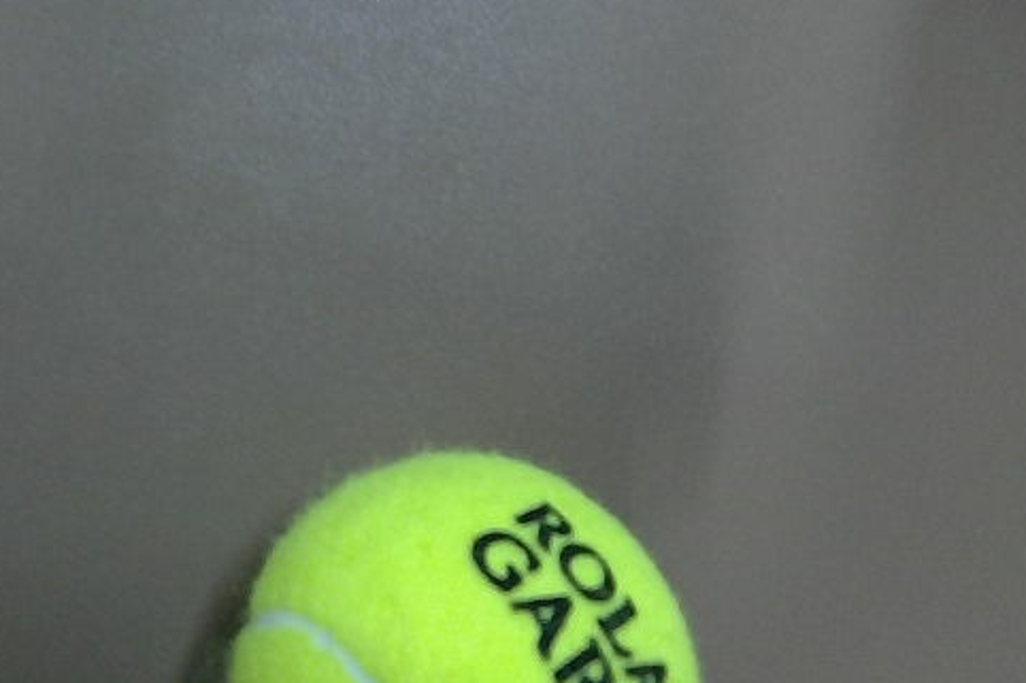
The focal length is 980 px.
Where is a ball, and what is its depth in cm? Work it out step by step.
Position in the image: (454, 584)
Endpoints: (256, 584), (665, 584)
Size in pixels = 665 - 256 = 409 px
Physical size: about 6.1 cm
Distance = focal length * physical size / size in pixels = 980 * 6.1 / 409 = 14.6 cm
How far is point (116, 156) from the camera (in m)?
0.182
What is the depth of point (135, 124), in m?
0.183
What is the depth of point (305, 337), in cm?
18.5
